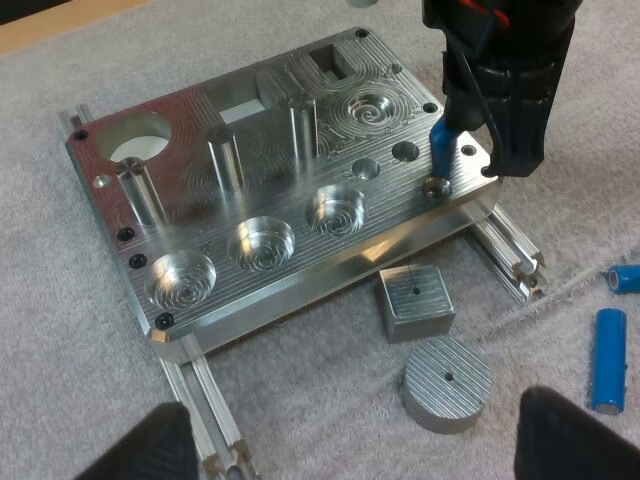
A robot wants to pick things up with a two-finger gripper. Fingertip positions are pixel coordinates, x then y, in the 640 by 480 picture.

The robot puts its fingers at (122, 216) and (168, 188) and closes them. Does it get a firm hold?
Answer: Yes

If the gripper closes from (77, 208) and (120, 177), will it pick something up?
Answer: No

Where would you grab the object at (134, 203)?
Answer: [[112, 211], [174, 187]]

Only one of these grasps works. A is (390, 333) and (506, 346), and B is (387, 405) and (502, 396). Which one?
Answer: B

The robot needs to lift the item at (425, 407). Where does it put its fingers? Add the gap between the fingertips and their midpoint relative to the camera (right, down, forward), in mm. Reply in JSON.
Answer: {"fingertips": [[387, 367], [501, 415]], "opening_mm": 72, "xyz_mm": [67, 84, 368]}

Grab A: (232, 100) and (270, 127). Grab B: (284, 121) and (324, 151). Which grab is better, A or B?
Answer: B

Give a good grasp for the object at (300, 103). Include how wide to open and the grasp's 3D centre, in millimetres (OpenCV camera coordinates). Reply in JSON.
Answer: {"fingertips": [[253, 144], [352, 130]], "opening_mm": 66, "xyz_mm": [-19, -75, 399]}

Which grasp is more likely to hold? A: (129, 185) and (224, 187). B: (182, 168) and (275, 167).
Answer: B

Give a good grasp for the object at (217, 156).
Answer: [[197, 174], [258, 162]]

